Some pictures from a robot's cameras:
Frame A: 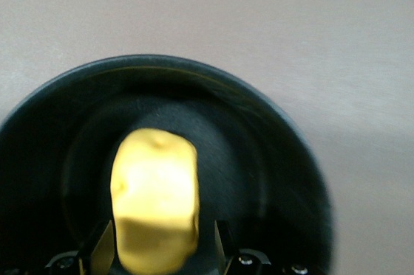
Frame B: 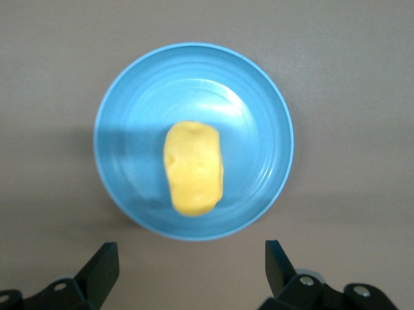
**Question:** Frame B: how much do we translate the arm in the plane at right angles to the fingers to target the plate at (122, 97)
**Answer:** Approximately 0.073 m left and 0.108 m up.

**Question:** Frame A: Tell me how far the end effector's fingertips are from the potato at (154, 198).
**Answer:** Something like 0.020 m.

